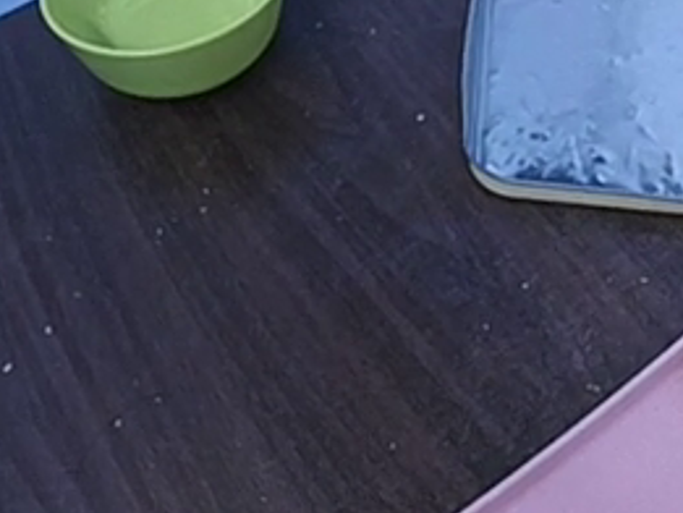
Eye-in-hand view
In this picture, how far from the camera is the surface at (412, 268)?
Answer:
Estimated at 33.6 cm.
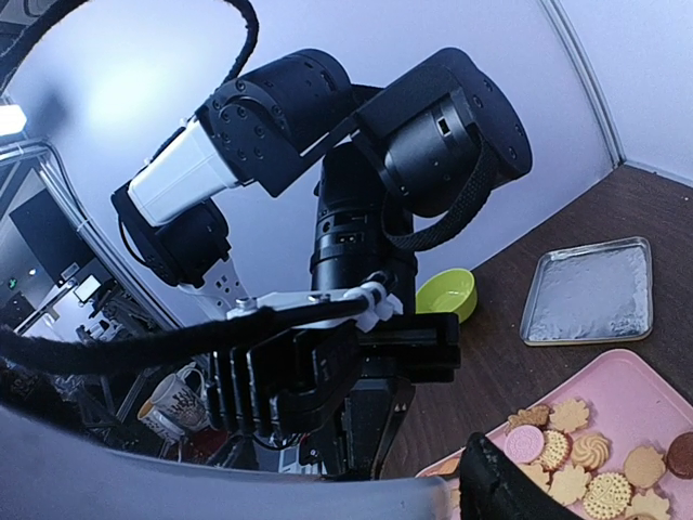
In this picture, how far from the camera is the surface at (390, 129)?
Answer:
Estimated at 16.2 cm.
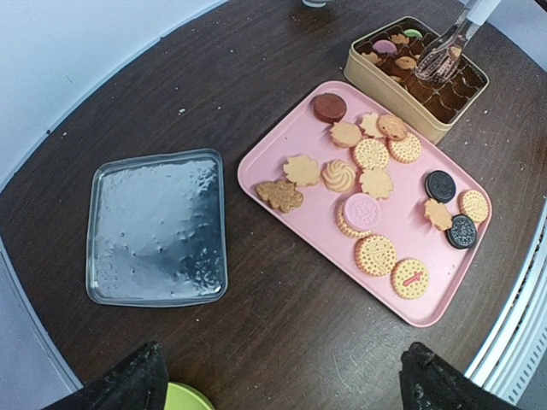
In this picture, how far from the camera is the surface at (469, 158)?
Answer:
Estimated at 36.8 cm.
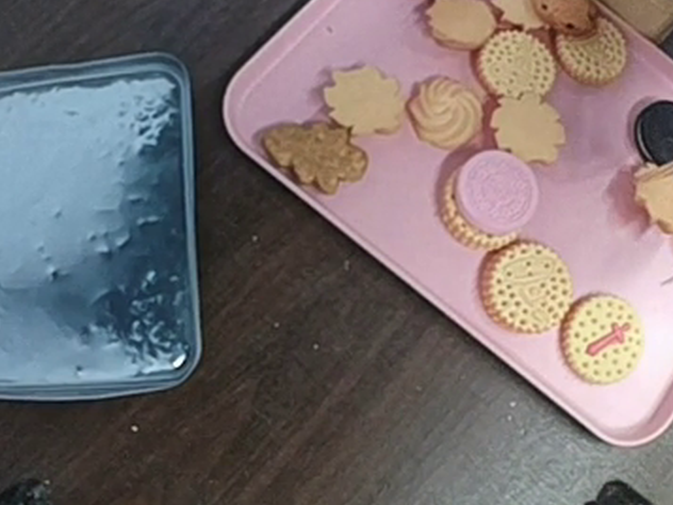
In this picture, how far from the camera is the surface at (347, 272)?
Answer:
Estimated at 33.0 cm.
